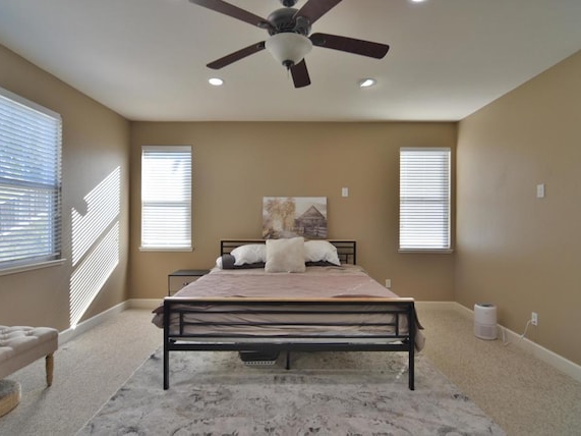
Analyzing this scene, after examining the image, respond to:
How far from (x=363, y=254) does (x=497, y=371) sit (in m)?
2.03

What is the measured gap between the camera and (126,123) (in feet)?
14.0

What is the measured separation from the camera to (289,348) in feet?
7.36

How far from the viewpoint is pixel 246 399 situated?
7.08ft

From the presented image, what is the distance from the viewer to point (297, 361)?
2.72 meters

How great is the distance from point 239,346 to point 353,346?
32.1 inches

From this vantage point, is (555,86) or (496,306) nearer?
(555,86)

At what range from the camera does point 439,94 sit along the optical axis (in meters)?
3.37

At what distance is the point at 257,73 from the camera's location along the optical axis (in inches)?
114

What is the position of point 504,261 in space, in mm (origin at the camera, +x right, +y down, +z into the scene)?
(2290, 463, 3406)

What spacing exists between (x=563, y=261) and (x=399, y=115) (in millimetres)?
2373

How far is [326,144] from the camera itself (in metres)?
4.37

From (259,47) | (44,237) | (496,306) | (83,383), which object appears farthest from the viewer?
(496,306)

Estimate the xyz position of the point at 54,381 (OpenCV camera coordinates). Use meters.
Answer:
(-1.81, 1.25, 2.41)

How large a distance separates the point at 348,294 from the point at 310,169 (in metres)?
2.30

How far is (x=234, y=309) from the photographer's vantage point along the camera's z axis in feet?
7.49

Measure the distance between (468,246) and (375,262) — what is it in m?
1.17

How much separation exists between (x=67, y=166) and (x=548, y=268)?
4665 mm

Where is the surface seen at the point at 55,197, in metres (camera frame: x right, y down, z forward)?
(-2.29, -0.20, 3.06)

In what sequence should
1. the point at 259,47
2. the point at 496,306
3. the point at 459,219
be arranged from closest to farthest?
the point at 259,47, the point at 496,306, the point at 459,219

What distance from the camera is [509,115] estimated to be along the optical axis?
331 centimetres

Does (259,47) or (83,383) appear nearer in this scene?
(259,47)
